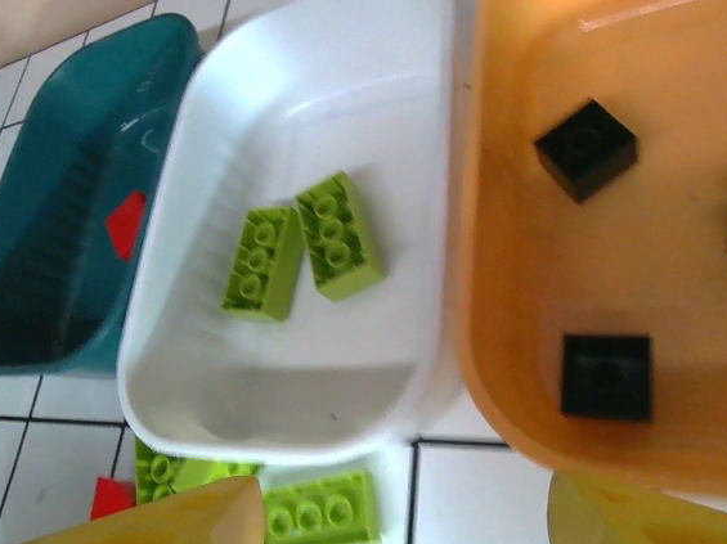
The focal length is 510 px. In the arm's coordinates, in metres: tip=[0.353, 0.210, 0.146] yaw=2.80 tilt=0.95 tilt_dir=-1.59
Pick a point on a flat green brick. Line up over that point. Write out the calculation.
Flat green brick: pixel (318, 513)
Going straight down, the gripper lands at: (537, 518)
Error right in the picture ≈ -0.095 m
Error up in the picture ≈ 0.005 m
Picture right, in the arm's axes = (cos(yaw), sin(yaw)) = (cos(2.80), sin(2.80)) = (-0.942, 0.335)
Picture up, in the arm's axes = (-sin(yaw), cos(yaw)) = (-0.335, -0.942)
Move = error right · picture right + error up · picture up = -0.095 · (-0.942, 0.335) + 0.005 · (-0.335, -0.942) = (0.088, -0.037) m
Target = tip + move = (0.353, 0.210) + (0.088, -0.037) = (0.441, 0.173) m
Distance to move = √(0.088² + (-0.037)²) = 0.095 m
Lined up before the move (within 0.02 m)? 0.095 ≥ 0.02, so no
